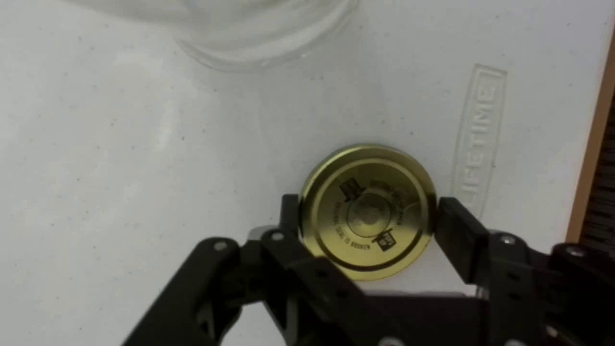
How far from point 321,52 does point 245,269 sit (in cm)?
10.4

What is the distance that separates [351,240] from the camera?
0.166m

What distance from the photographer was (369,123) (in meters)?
0.168

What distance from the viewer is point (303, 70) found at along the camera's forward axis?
0.539 feet

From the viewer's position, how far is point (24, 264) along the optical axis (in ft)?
0.609

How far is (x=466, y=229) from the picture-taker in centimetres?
13.6

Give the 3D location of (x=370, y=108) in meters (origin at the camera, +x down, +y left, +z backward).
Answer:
(-0.031, -0.030, -0.167)

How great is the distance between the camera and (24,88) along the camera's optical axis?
0.169 m

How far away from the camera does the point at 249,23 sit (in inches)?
6.28

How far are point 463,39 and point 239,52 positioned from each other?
0.337 ft

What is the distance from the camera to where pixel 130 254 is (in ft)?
0.602

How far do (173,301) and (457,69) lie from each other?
15.0cm

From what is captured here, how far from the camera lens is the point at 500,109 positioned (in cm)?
16.5

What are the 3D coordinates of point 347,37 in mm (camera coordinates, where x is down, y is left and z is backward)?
(-63, -18, -161)

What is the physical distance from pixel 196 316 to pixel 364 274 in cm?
10.1

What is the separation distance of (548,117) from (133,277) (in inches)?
8.69

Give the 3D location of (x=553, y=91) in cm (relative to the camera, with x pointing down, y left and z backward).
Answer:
(-3.9, -11.3, -16.3)

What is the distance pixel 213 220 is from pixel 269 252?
0.075 meters
